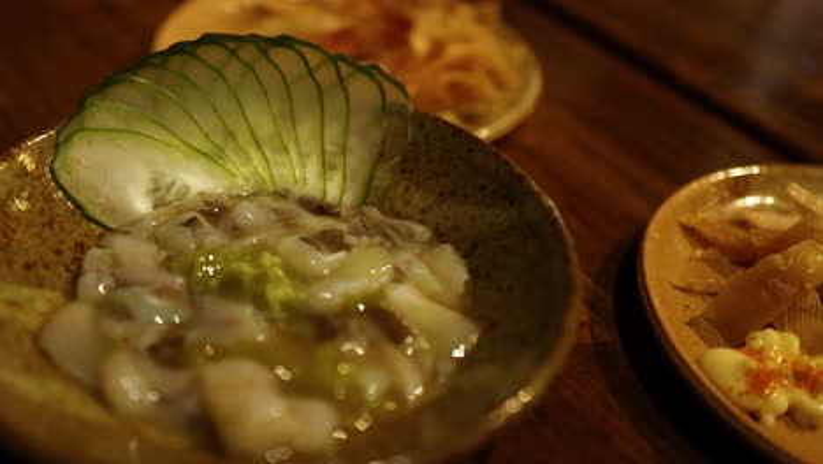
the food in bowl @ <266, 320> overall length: 9.0 cm
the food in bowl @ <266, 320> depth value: 25.8 cm
